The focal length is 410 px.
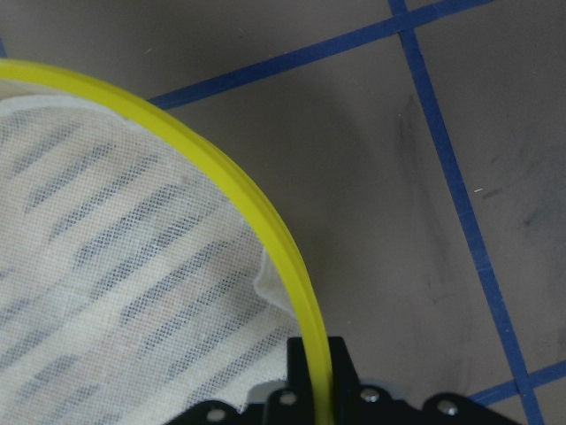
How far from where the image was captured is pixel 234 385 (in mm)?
159

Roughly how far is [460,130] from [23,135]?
0.229m

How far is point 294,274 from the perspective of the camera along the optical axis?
0.394 ft

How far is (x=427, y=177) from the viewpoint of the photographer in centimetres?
25.2

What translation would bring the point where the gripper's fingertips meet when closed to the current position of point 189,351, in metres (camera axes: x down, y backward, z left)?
(-0.004, -0.001, 0.050)

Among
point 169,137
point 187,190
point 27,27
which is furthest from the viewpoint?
point 27,27

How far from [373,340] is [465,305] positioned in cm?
6.1

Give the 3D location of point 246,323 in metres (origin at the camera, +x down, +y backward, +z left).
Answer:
(0.044, -0.157, 0.016)

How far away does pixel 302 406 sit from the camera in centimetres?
10.9

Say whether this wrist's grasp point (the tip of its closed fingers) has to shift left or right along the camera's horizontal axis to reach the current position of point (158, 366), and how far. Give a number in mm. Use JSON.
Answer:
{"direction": "left", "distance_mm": 62}

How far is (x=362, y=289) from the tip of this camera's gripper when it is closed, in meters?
0.098

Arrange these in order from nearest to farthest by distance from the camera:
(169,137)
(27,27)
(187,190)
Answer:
1. (169,137)
2. (187,190)
3. (27,27)

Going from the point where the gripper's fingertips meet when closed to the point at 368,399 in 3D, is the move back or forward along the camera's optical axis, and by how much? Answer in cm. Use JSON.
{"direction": "back", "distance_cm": 4.9}

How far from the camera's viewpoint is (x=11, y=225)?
157 mm

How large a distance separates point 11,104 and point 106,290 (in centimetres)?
7.6

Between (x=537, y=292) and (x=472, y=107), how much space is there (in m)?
0.122

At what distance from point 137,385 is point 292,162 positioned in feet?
0.478

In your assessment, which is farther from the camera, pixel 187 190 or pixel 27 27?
pixel 27 27

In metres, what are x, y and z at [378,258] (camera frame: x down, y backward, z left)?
(0.030, -0.251, -0.056)

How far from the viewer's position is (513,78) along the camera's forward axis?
0.832ft

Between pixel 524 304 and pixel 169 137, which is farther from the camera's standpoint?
pixel 524 304

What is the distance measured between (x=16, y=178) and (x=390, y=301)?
0.204 m

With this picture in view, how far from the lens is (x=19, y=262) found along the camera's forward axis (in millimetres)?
160

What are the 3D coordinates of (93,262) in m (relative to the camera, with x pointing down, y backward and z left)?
(0.021, -0.160, 0.077)

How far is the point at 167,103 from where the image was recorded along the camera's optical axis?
247 millimetres

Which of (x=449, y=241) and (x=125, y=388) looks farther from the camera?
(x=449, y=241)

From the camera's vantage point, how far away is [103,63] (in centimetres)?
24.5
